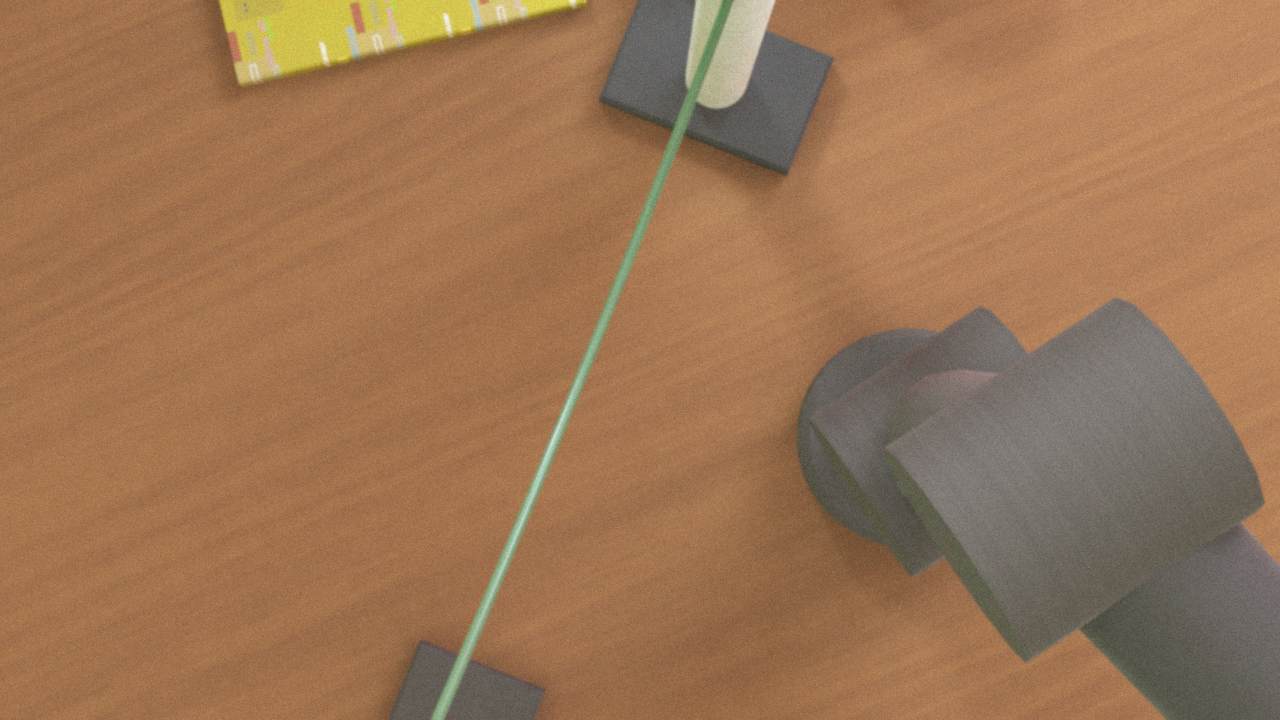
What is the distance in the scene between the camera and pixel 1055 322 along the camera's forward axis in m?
1.095

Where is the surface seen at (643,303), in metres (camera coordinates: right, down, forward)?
(0.002, -0.027, 1.095)

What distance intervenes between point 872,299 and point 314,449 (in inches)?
10.93

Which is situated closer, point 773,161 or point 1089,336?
point 1089,336

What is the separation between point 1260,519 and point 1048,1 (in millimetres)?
269

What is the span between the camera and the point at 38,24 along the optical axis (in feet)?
3.603

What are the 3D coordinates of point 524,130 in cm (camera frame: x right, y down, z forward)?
(-5.6, -11.1, 109.7)

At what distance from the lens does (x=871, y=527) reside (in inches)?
41.66

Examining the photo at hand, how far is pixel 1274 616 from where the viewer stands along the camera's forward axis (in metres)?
0.698

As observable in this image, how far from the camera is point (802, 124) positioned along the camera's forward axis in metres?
1.082

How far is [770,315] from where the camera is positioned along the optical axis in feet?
3.593

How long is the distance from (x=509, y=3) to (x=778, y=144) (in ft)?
0.476

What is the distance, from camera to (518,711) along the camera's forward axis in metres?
1.076

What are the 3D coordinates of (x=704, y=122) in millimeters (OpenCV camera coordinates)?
(31, -113, 1082)

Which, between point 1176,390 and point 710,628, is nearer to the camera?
point 1176,390

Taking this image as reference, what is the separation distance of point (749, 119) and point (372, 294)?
199mm

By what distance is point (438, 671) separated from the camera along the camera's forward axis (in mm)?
1076

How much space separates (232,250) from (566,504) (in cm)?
20.2

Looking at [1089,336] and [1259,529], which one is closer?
[1089,336]

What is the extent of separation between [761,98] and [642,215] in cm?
26.2

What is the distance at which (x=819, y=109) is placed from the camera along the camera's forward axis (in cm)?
109.8
